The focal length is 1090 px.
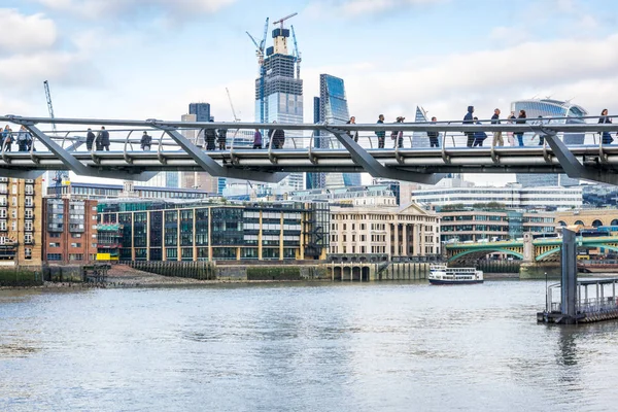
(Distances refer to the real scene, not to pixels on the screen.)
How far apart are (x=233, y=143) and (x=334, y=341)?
23437mm

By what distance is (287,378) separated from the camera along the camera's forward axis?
141ft

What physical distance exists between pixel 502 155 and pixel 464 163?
119 cm

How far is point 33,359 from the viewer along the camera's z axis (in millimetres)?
49094

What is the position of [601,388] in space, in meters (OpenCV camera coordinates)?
(10.63, 6.66, 39.69)

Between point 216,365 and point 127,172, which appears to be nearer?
point 127,172

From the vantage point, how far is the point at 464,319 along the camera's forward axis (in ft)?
240

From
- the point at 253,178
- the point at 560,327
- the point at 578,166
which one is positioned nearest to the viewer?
the point at 578,166

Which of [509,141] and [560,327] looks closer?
[509,141]

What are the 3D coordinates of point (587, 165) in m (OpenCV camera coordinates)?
(8.07, -1.18, 31.58)

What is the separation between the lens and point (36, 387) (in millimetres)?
40969

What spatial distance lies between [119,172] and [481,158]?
13.5 metres

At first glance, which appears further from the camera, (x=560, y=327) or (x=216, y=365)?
(x=560, y=327)

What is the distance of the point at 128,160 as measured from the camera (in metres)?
37.9

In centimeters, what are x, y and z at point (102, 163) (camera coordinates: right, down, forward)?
(-731, -151, 3859)

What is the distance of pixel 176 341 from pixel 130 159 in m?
22.1

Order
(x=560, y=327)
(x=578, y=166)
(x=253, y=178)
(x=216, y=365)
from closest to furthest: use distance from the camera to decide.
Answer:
(x=578, y=166) → (x=253, y=178) → (x=216, y=365) → (x=560, y=327)

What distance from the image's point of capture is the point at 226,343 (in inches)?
2223

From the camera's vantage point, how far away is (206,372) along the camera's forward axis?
4478cm

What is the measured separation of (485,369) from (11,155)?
2081 centimetres

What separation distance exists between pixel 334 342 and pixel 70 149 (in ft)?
72.6

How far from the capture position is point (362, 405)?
121 ft

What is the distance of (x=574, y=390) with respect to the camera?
3944 centimetres
